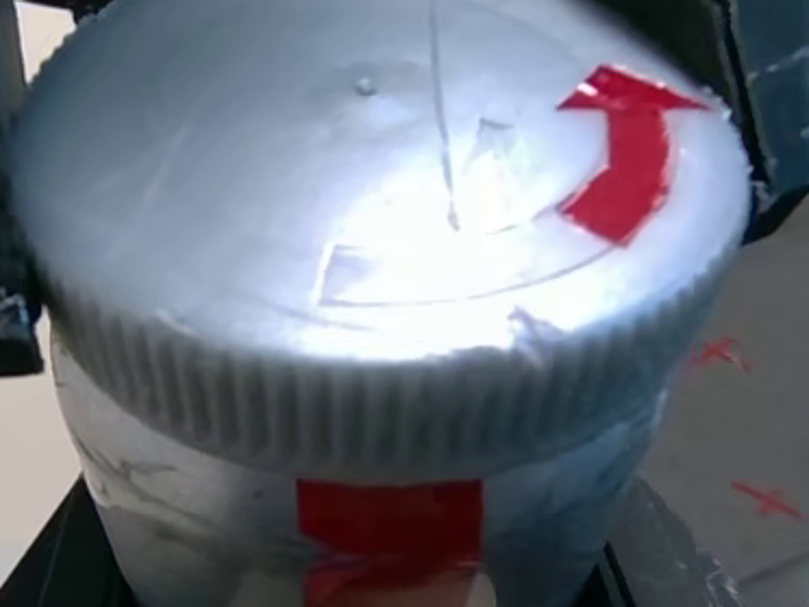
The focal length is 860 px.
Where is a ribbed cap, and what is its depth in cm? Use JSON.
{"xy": [377, 214], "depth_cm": 5.9}
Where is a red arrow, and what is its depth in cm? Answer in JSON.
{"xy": [618, 201], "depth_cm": 5.9}
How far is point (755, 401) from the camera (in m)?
1.091
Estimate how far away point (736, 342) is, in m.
1.158
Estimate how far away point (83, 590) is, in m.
0.087
